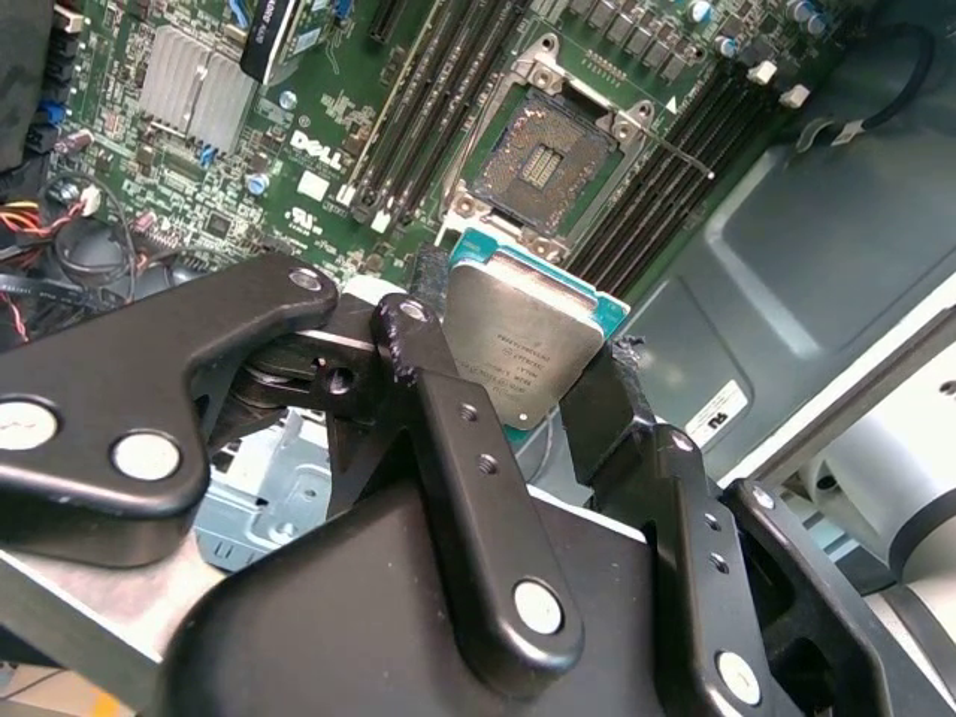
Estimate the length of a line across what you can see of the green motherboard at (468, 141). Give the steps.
Physical size ≈ 33.4 cm
Edge pixels: (93, 141), (768, 141)
Size in the image = 768 − 93 = 675 px
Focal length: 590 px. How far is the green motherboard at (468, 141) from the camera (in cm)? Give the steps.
Depth = focal length × physical size ÷ size in the image = 590 × 33.4 ÷ 675 = 29.2 cm
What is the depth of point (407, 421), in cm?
8.8
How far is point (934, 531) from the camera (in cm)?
31.8
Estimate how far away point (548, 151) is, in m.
0.290
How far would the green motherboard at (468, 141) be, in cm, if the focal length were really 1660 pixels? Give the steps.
Depth = focal length × physical size ÷ size in the image = 1660 × 33.4 ÷ 675 = 82.1 cm
